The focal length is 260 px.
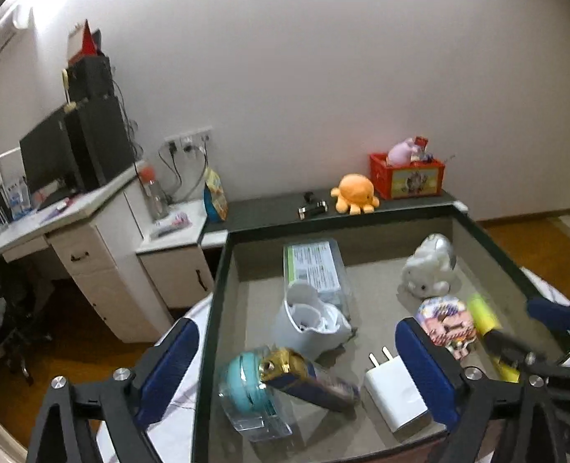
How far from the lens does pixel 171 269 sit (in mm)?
973

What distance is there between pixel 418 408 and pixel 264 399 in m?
0.100

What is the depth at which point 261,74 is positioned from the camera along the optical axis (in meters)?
0.959

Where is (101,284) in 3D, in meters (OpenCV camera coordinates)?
(-0.736, 0.198, 0.814)

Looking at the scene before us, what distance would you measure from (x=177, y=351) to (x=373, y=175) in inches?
47.84

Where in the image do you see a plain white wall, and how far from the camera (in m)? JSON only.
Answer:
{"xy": [322, 79], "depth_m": 0.985}

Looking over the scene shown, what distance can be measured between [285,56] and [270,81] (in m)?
0.137

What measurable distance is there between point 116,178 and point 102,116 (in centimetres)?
28.2

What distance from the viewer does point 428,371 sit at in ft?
0.235

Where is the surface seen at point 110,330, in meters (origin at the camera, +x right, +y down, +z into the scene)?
(-0.993, 0.531, 1.111)

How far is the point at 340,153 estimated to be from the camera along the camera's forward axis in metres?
1.165

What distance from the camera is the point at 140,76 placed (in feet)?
2.922

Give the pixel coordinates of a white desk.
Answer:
(73,220)

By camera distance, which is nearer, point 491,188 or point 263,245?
point 263,245

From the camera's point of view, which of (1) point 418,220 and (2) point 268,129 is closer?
(1) point 418,220

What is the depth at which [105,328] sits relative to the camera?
3.677 ft

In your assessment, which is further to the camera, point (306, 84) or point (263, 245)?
point (306, 84)

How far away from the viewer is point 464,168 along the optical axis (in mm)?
1216

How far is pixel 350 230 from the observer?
0.276m
